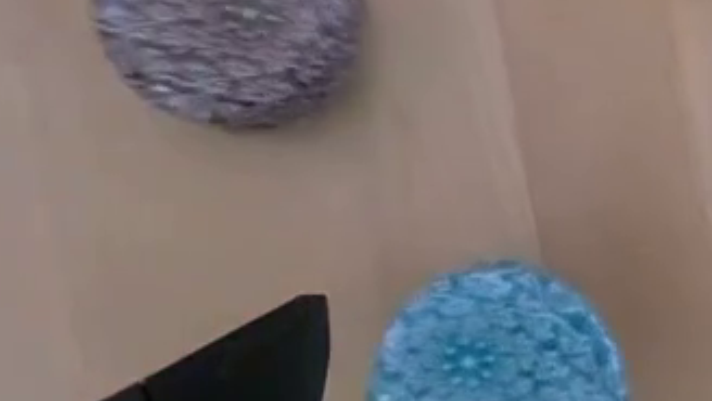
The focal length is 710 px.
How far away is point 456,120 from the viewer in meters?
0.201

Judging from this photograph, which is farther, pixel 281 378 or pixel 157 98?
pixel 157 98

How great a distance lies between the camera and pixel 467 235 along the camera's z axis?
0.658 feet

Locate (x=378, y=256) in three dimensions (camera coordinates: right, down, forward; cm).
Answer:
(0.7, 1.6, 20.6)

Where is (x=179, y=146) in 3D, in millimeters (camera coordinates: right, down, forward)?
(-50, -16, 218)

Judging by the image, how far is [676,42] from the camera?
0.188 m

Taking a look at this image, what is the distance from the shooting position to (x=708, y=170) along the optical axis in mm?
186

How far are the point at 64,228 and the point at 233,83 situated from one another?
0.085m

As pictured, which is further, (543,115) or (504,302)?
(543,115)

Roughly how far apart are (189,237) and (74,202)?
3.6cm

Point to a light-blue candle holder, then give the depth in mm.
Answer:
(498,391), 158 mm

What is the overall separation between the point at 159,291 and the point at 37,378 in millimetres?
45

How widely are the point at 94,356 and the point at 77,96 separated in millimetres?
77

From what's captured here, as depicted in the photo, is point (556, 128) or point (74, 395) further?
point (74, 395)

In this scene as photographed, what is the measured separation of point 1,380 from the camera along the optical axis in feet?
0.754

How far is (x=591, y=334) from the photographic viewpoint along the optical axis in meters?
0.155

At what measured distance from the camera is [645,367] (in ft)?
0.622

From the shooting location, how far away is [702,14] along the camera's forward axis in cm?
18.6
